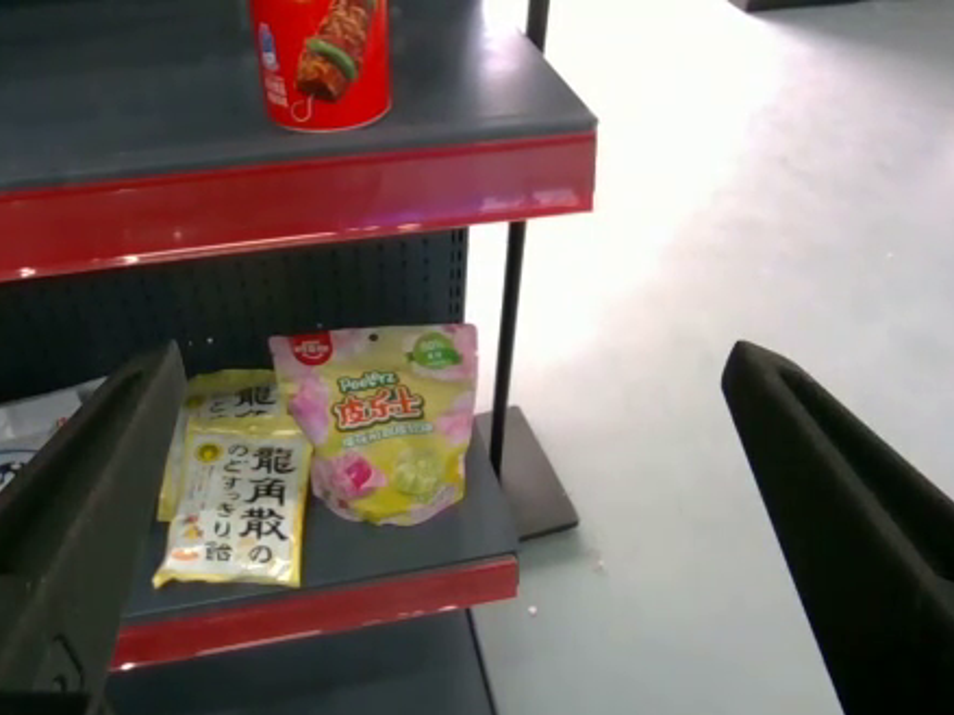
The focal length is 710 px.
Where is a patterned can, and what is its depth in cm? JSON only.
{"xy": [322, 35], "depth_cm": 33.1}
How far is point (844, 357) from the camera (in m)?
1.714
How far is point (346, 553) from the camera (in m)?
0.684
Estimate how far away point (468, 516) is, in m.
0.723
